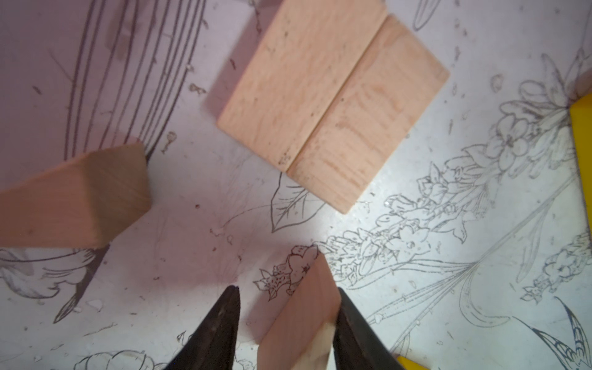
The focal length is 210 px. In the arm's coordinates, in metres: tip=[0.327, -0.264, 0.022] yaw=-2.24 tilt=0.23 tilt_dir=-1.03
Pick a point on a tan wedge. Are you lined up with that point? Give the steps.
Tan wedge: at (304, 317)
Where the gripper would land: (284, 280)
Offset right in the picture ≈ 0.007 m
Offset up in the picture ≈ -0.004 m
Picture right, in the arm's axes = (cos(yaw), sin(yaw)) = (cos(-2.24), sin(-2.24)) = (-0.620, -0.784)
Picture up, in the arm's axes = (-sin(yaw), cos(yaw)) = (0.784, -0.620)
Move = offset right × picture right + offset up × picture up = 0.007 × (-0.620, -0.784) + (-0.004) × (0.784, -0.620) = (-0.007, -0.003) m
Goal = tip + move = (0.327, -0.264) + (-0.007, -0.003) = (0.320, -0.267) m
Length of the move = √((-0.007)² + (-0.003)²) = 0.008 m
Lined up (within 0.02 m)? 0.008 < 0.02, so yes
